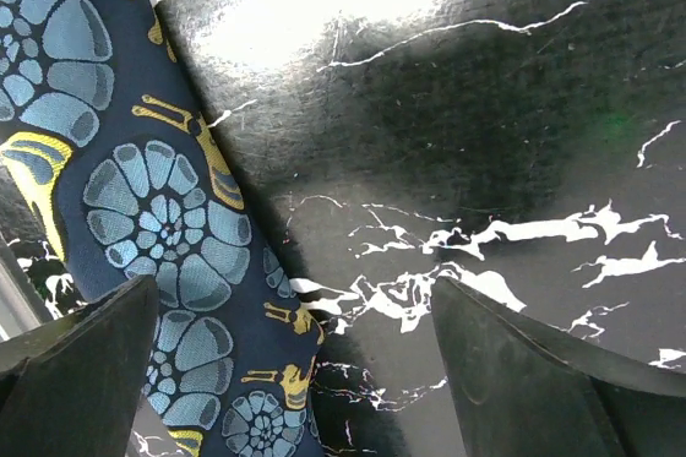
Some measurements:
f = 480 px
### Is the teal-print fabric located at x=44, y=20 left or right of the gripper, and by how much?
Close to 0.064 m left.

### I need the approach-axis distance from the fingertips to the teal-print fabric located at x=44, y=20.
0.039 m from the fingertips.

